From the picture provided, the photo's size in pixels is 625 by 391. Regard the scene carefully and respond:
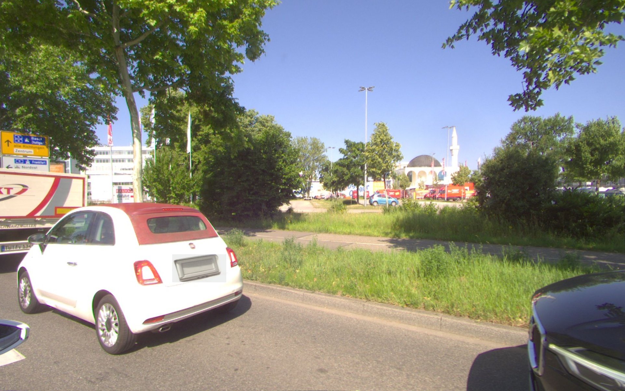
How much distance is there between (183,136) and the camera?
1492cm

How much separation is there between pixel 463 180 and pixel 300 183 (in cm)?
3706

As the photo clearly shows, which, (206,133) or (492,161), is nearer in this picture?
(492,161)

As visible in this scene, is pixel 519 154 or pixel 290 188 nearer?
pixel 519 154

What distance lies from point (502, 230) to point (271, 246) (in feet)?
26.8

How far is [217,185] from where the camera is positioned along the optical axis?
1788cm

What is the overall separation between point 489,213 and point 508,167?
181cm

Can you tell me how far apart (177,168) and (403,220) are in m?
17.2

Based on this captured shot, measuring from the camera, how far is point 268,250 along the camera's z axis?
9217 mm

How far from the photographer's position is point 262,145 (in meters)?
17.8

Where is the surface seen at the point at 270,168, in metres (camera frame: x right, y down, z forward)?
(-2.38, -1.47, 18.16)

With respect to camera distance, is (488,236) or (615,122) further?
(615,122)

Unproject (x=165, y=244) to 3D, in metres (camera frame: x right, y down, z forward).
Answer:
(-1.63, 0.52, 3.54)

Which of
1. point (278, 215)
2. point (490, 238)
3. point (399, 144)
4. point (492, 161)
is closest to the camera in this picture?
point (490, 238)

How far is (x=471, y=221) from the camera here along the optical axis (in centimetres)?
1202

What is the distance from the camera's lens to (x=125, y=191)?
3667 centimetres

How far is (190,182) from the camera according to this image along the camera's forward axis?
79.7 feet

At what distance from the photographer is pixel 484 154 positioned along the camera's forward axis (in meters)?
12.9

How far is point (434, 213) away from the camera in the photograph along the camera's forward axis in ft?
45.9

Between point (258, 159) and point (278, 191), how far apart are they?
218 cm

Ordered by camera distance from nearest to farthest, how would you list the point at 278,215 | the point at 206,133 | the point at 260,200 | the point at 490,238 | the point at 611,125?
1. the point at 490,238
2. the point at 260,200
3. the point at 278,215
4. the point at 611,125
5. the point at 206,133

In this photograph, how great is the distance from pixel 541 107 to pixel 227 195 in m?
14.5

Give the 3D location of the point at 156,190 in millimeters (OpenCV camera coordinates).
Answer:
(-11307, -372, 23122)
